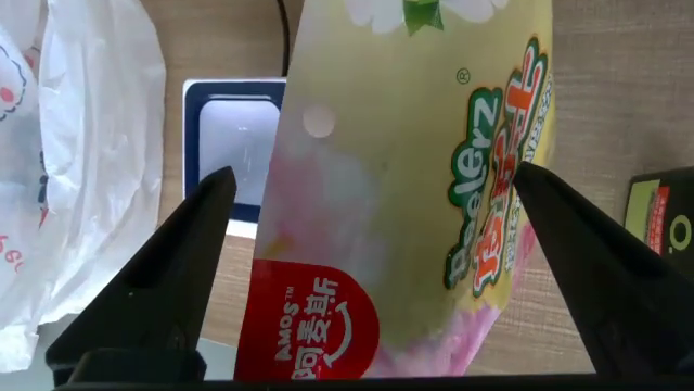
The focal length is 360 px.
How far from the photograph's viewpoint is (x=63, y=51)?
0.249 m

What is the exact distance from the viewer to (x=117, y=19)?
274 millimetres
